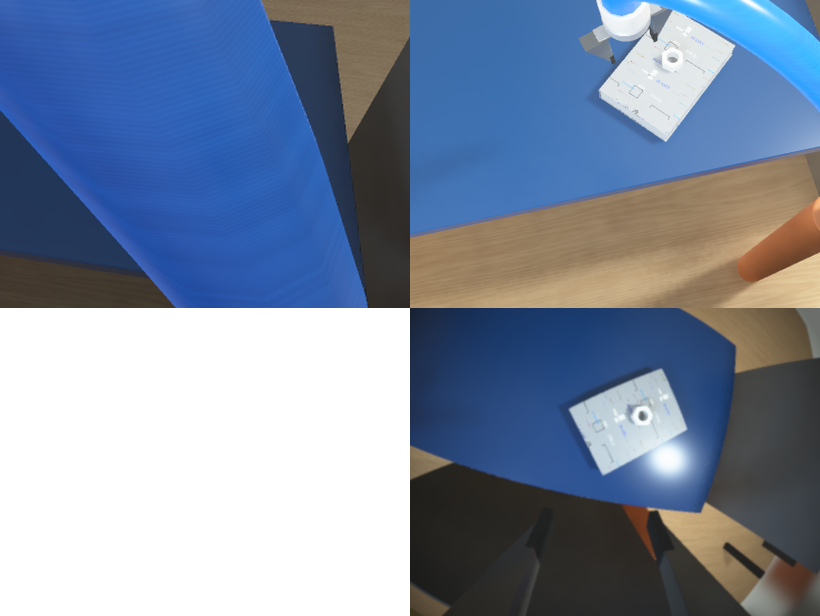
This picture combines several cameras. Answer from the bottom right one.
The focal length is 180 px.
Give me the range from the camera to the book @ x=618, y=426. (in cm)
Its depth is about 37.9 cm.
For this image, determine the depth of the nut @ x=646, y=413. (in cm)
Roughly 37.8 cm.
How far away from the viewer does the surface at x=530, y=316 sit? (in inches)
12.0 in, roughly.
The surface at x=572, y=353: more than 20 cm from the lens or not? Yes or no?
Yes
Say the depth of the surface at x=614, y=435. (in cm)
Roughly 38.2 cm.
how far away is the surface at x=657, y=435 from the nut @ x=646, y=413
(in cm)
They're about 6.0 cm apart.
